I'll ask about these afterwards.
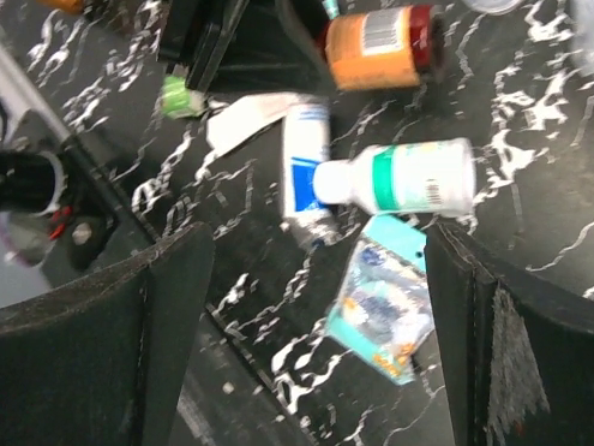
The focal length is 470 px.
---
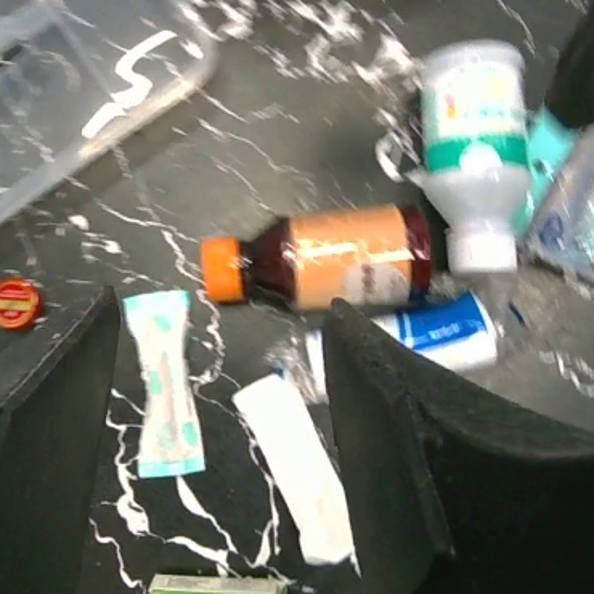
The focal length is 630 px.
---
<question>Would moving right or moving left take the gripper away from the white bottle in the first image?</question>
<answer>left</answer>
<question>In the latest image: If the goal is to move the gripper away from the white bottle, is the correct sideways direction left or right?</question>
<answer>left</answer>
